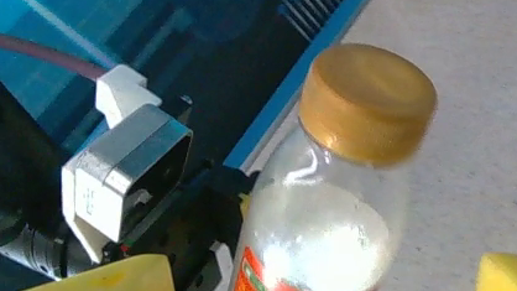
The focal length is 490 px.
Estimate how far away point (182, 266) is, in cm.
24.0
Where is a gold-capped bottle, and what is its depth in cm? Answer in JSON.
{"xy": [320, 235], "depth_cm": 15.7}
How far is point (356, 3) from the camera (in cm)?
102.2
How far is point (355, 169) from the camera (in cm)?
14.4
